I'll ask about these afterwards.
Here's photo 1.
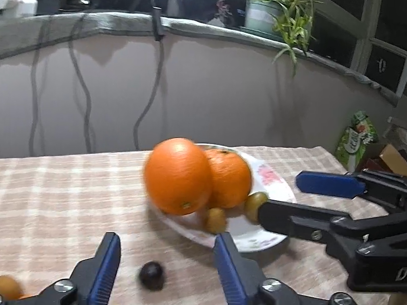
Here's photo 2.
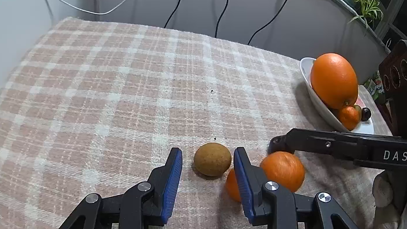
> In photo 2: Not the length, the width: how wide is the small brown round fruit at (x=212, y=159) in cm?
The span of the small brown round fruit at (x=212, y=159) from edge to edge is 2.6cm.
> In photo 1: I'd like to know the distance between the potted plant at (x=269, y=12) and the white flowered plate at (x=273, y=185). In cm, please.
The potted plant at (x=269, y=12) and the white flowered plate at (x=273, y=185) sit about 47.9cm from each other.
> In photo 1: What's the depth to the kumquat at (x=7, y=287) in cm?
From where the picture was taken, the kumquat at (x=7, y=287) is about 15.1cm away.
